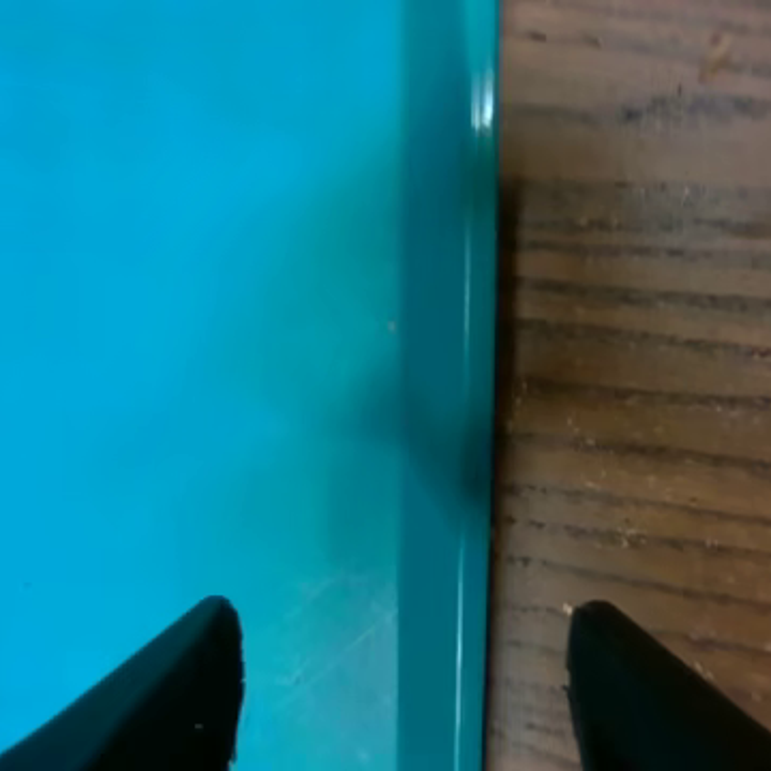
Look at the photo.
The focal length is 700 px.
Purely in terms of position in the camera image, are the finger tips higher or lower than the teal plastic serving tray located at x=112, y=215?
Lower
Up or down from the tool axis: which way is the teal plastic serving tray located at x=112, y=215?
Up
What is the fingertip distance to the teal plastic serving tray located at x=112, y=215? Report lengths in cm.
Approximately 9.0 cm
